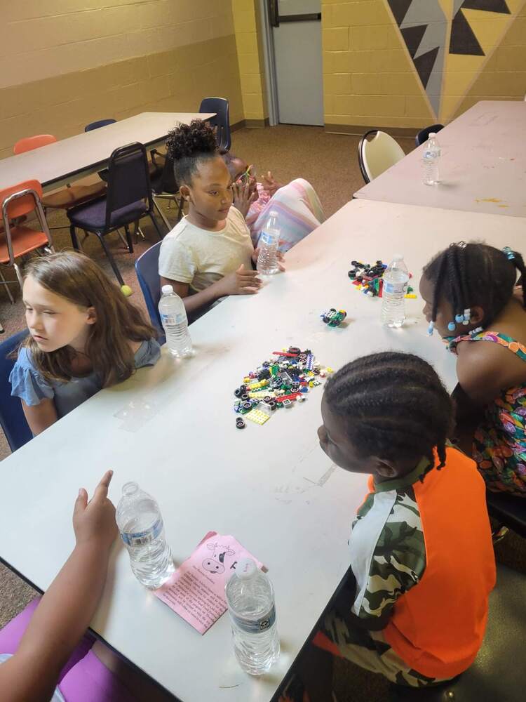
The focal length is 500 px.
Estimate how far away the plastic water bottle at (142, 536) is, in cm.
92.0
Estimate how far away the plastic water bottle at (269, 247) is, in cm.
192.2
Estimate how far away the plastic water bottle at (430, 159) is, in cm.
266.0
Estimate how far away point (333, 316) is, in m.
1.570
